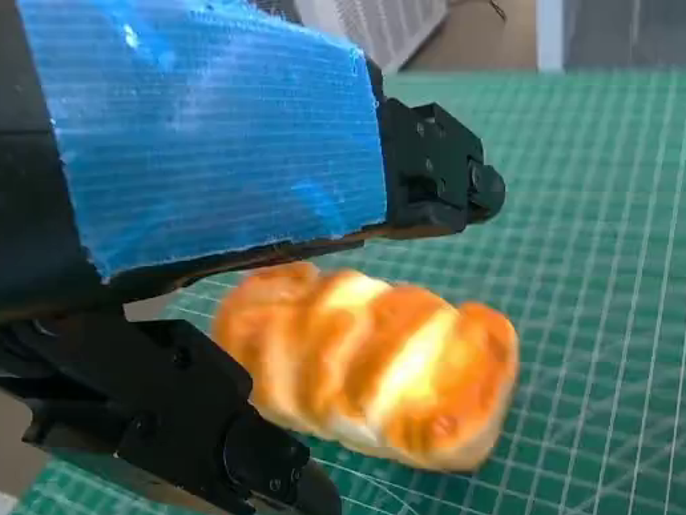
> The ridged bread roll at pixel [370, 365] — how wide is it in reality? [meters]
Around 0.06 meters across.
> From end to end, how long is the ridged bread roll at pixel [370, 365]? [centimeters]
It's about 11 centimeters long.
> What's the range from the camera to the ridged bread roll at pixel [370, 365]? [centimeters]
Looks like 16 centimeters.
